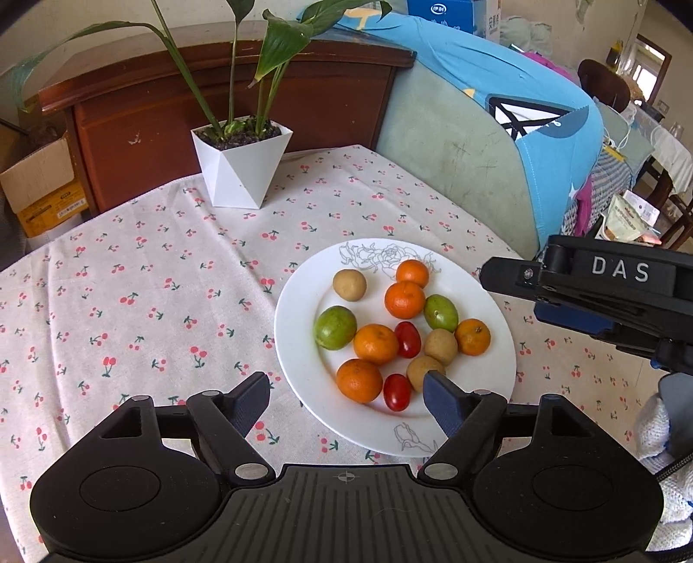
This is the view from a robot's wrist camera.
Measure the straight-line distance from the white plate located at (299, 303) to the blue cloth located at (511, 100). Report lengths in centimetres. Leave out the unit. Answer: 35.8
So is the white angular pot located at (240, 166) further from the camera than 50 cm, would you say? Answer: no
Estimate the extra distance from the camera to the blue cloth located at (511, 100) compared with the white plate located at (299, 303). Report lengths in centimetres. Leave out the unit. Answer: 6.0
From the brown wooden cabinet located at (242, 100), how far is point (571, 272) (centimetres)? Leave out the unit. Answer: 37.4
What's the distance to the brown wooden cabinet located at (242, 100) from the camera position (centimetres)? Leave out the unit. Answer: 31.4
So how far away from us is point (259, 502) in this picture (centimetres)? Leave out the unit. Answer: 5.0
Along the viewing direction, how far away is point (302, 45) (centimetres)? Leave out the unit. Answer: 13.1
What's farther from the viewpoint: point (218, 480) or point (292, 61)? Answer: point (292, 61)
